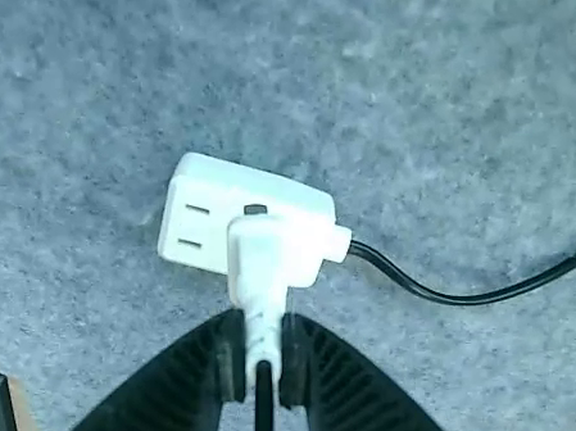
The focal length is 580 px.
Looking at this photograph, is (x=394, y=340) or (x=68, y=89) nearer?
(x=68, y=89)

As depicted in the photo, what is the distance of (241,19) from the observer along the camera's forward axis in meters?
0.158

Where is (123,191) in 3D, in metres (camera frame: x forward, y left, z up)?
(0.183, 0.051, 0.007)

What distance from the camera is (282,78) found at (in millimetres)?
164

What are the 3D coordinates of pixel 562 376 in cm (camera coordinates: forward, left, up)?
(20.9, -10.1, -5.9)

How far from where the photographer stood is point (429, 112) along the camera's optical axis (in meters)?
0.166

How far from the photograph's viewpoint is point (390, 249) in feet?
0.613

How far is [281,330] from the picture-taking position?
12.7 centimetres

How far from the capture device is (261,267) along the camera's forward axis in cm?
13.7

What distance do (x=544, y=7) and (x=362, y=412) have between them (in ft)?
0.384

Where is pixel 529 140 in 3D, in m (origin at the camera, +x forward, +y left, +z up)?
(0.168, -0.071, 0.022)

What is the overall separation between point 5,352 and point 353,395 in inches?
6.32

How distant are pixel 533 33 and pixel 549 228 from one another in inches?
2.42

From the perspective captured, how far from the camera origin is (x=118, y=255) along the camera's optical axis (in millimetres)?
194

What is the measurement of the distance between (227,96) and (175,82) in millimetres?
15

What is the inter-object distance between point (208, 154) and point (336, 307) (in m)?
0.068

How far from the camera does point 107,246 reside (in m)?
0.193

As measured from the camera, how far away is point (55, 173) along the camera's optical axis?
18.2cm

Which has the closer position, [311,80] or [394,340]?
[311,80]

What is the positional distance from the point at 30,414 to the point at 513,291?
0.187 m

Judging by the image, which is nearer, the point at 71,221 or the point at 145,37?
the point at 145,37
